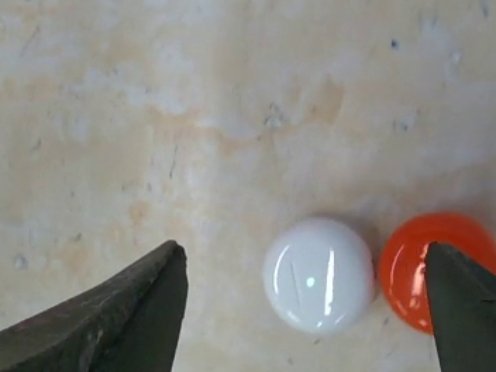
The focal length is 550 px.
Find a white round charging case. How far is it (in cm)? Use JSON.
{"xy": [319, 275], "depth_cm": 22.6}
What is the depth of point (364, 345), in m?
0.24
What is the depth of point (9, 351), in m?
0.08
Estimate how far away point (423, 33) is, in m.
0.23
